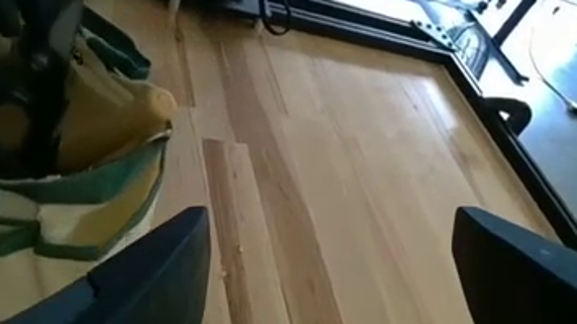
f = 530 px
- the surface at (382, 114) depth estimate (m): 0.624
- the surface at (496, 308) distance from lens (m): 0.090
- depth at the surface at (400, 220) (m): 0.506
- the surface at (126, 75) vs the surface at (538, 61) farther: surface at (538, 61)
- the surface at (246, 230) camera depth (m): 0.424
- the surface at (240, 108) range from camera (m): 0.527
